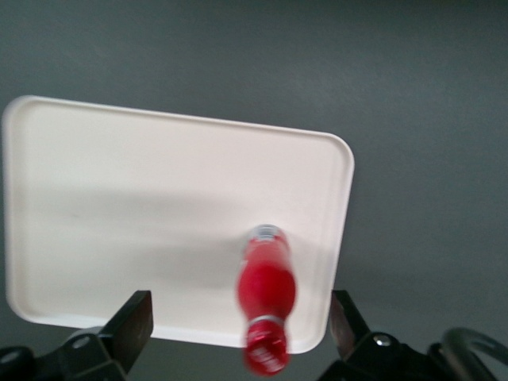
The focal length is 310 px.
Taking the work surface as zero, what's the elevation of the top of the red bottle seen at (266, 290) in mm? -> About 182 mm
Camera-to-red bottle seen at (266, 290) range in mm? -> About 210 mm
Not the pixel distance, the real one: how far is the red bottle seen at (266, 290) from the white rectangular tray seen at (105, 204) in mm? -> About 226 mm
